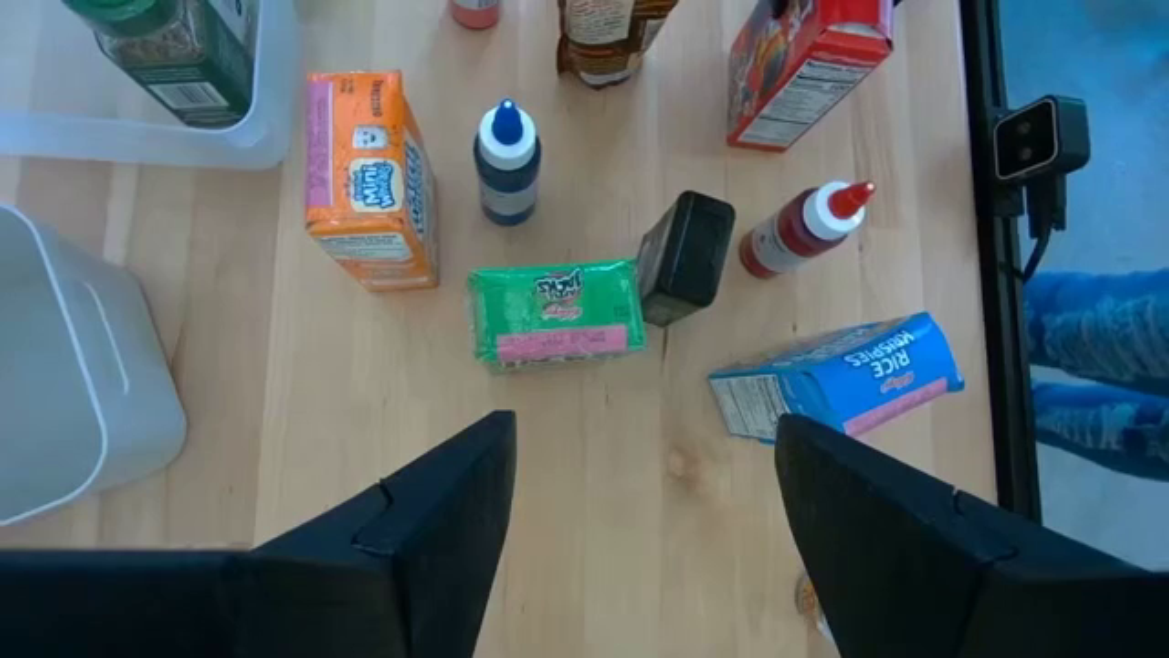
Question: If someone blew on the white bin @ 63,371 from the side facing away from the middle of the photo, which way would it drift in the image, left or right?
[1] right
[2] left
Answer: 1

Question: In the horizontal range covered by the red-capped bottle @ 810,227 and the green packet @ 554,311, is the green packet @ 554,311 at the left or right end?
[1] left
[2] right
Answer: 1

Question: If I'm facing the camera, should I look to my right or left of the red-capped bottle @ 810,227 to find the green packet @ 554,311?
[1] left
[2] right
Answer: 2

